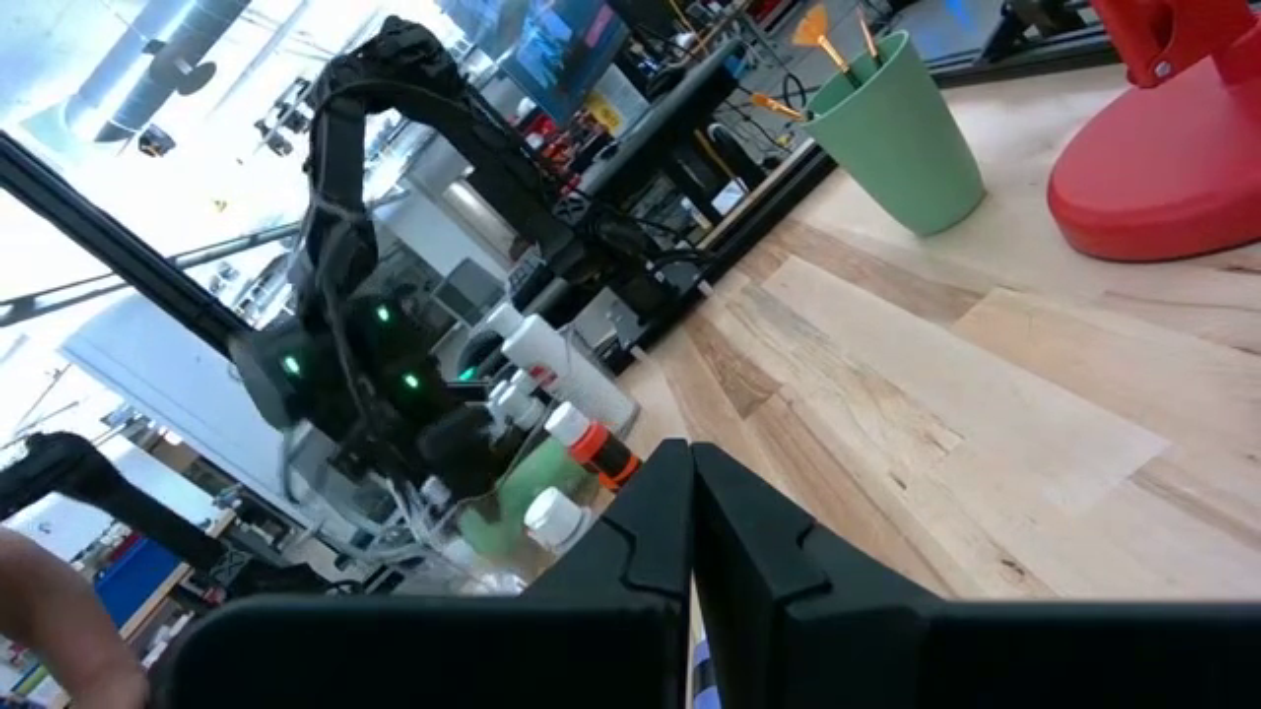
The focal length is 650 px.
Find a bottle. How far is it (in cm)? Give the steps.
Pixel: (540, 353)
Endpoints: (543, 389), (577, 351)
Apparent size = √((577 − 543)² + (389 − 351)²) = 51 px
Physical size ≈ 4.7 cm
Distance = focal length × physical size / apparent size = 650 × 4.7 / 51 = 59.9 cm
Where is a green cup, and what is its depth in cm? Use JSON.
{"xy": [881, 127], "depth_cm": 41.0}
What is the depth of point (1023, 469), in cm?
27.5
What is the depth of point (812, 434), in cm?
40.3
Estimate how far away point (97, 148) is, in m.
3.909
